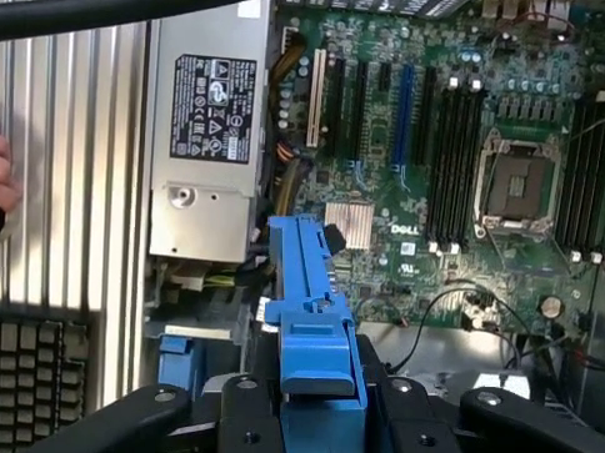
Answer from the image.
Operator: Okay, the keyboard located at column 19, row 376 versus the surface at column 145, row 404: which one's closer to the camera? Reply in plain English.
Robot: Going with the surface at column 145, row 404.
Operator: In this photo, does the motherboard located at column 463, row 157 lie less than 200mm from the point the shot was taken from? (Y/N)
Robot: N.
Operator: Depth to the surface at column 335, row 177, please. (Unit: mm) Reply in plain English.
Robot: I'd say 463mm.
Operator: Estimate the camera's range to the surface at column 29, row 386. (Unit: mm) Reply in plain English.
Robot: Roughly 461mm.
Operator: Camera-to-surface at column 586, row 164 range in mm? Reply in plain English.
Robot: Close to 472mm.
